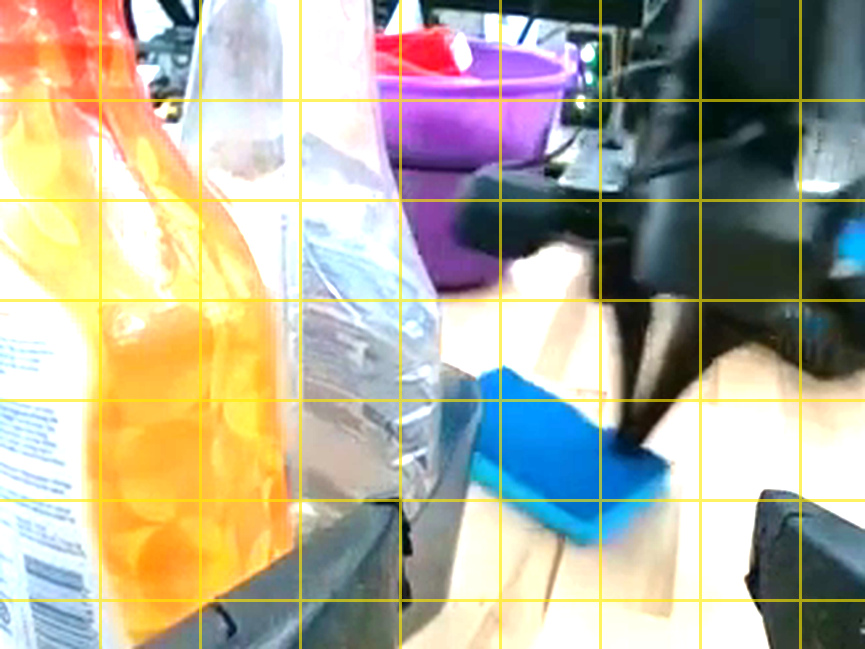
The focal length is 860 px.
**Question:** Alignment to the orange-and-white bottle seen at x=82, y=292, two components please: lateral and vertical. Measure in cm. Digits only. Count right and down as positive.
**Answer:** [-10.5, -0.9]

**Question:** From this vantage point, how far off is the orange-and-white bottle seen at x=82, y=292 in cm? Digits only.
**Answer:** 18.8

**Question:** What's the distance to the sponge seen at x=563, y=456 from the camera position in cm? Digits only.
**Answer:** 37.4

